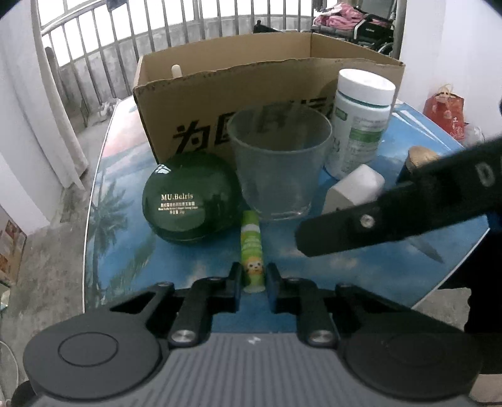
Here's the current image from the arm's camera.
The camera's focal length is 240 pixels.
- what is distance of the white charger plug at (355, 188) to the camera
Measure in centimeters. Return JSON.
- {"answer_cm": 16.3}
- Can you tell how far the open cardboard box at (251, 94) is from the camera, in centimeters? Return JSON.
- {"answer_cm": 18.1}
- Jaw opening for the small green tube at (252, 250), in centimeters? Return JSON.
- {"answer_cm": 1.4}
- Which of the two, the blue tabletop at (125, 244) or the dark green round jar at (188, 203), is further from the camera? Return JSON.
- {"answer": "blue tabletop"}
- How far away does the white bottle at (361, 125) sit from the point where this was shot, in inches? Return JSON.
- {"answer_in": 6.7}
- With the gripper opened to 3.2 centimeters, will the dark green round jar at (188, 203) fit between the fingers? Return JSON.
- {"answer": false}
